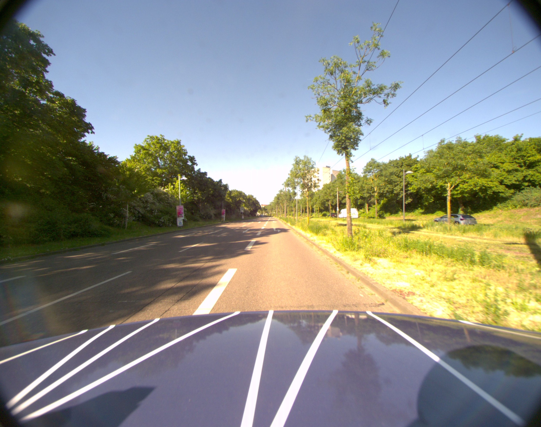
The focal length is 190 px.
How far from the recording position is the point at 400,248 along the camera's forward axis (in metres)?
6.04

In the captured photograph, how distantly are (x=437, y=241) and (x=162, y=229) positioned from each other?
23.3m

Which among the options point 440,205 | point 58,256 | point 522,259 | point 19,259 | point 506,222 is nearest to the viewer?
point 522,259

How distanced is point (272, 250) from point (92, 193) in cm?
1934

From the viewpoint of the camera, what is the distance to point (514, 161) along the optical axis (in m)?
24.0

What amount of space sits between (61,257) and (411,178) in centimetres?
4088

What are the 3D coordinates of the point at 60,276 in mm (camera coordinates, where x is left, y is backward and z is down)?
(6424, -5785, 1857)

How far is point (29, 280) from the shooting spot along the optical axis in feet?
17.9

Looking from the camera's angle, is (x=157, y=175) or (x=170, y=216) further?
(x=157, y=175)

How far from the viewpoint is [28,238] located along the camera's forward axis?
9901 mm

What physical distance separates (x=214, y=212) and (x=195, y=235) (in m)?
32.7

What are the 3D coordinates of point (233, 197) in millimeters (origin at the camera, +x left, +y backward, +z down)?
(10922, -54570, -5319)

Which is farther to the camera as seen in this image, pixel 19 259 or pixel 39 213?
pixel 39 213

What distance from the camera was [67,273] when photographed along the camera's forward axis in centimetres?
612

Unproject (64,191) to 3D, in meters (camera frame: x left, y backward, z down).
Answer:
(15.90, -14.57, -1.89)

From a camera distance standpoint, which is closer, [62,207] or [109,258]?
[109,258]

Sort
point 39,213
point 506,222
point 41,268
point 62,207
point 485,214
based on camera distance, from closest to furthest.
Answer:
point 41,268 → point 39,213 → point 62,207 → point 506,222 → point 485,214

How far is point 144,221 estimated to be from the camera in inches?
891

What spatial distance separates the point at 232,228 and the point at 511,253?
20909mm

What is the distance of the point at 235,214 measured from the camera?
66.5m

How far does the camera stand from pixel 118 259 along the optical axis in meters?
8.07

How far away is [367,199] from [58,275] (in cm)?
5831

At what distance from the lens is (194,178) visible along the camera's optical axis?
35.1m
